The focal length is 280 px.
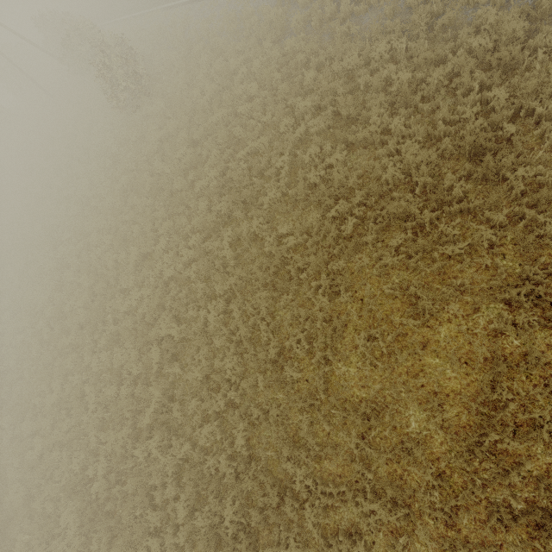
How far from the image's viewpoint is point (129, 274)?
11625mm

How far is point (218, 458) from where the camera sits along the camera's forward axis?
7340 millimetres

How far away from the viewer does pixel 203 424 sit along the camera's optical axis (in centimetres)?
823

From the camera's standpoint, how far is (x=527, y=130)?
249 inches

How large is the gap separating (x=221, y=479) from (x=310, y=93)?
12.8 meters

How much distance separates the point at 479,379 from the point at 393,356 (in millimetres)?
1578

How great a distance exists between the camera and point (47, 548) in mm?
9727

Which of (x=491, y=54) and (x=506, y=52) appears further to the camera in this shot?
(x=491, y=54)

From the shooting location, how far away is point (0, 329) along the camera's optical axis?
55.2ft

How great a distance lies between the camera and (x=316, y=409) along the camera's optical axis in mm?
6570

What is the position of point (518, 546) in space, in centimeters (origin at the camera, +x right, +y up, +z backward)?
(399, -444, -453)

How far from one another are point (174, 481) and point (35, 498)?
21.7ft

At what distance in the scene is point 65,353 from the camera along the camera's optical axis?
12.8 m

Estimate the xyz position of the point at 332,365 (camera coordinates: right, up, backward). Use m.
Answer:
(1.41, -2.24, -6.91)

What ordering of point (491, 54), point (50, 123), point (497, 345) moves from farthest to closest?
point (50, 123) > point (491, 54) > point (497, 345)

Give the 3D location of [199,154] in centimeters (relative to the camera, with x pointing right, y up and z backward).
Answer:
(-343, 544, -1239)

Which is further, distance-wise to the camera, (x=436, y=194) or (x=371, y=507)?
(x=436, y=194)

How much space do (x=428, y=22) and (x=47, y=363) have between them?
20.3 meters

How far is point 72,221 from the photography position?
1623 centimetres

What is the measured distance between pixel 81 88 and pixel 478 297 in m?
32.0

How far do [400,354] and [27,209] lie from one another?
89.0ft

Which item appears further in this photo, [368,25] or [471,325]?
[368,25]

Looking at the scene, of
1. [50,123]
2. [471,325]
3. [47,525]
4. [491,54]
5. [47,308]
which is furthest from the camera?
[50,123]
